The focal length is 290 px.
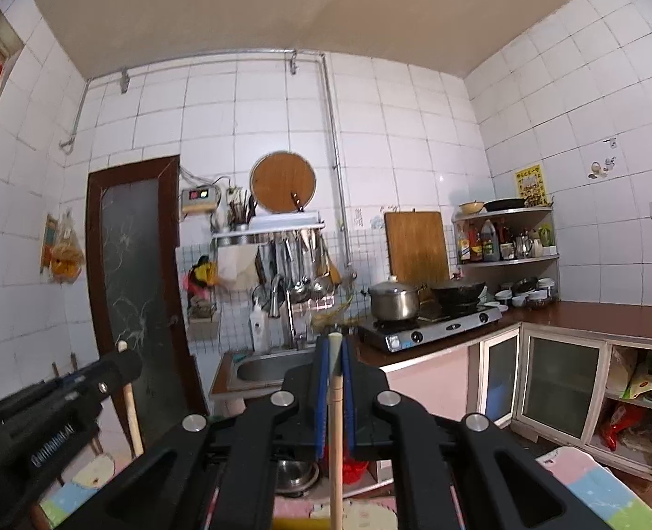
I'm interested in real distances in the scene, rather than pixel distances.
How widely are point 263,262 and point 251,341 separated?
436 millimetres

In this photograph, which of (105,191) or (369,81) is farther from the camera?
(369,81)

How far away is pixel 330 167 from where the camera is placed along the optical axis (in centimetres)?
163.0

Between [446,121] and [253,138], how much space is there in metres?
1.460

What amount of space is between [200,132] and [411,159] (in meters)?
1.356

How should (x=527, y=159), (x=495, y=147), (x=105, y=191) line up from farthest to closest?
(x=495, y=147) > (x=527, y=159) > (x=105, y=191)

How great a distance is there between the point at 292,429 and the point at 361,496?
1409 millimetres

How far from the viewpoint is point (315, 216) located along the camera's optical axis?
155.2 centimetres

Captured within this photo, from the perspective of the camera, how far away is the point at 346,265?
5.197 ft

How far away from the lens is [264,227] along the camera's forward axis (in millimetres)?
1451

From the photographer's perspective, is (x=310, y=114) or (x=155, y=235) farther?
(x=310, y=114)

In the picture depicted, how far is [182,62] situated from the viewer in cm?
140.1

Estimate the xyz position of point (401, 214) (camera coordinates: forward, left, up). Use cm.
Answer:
(171.8, -47.0, 31.5)

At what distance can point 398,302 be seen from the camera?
1263 mm

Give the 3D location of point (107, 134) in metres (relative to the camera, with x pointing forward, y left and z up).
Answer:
(1.282, 1.395, 0.832)

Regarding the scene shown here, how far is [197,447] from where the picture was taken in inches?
2.15

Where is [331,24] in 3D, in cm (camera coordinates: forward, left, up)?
(135.1, -2.5, 153.9)

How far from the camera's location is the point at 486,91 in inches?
70.45

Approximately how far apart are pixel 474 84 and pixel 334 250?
1979 mm

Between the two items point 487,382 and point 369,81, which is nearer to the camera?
point 487,382

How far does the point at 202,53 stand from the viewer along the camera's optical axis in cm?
138.9

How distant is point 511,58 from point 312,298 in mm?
2325

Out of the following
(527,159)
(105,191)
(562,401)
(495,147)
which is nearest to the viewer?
(562,401)
